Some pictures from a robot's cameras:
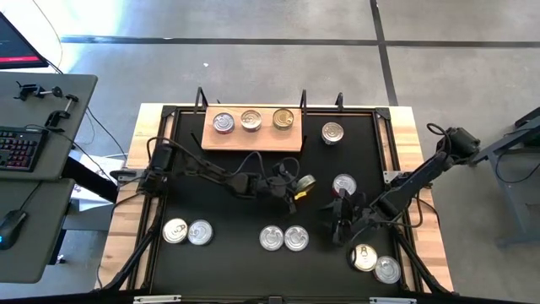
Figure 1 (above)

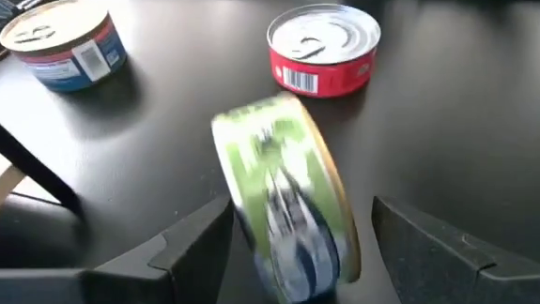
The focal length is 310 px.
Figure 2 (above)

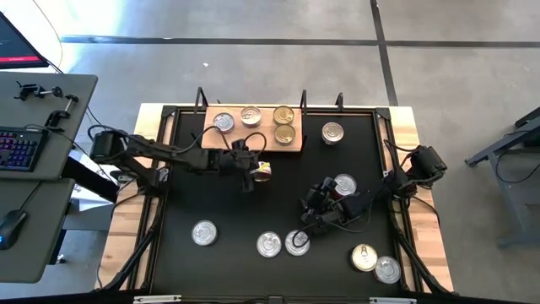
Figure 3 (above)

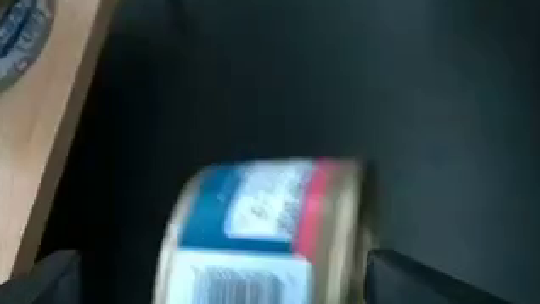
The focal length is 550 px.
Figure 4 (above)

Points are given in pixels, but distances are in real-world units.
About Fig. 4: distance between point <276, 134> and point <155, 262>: 2.7in
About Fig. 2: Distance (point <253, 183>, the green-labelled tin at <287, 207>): 0.5in
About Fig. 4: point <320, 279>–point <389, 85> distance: 4.9in
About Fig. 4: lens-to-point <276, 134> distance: 8.8in
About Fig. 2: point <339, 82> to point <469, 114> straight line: 3.6in
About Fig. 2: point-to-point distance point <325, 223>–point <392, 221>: 0.8in
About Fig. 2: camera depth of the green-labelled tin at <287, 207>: 3.5in
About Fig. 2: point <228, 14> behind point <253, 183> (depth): 9.3in
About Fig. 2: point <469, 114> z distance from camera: 8.0in
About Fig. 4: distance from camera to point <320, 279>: 4.7in
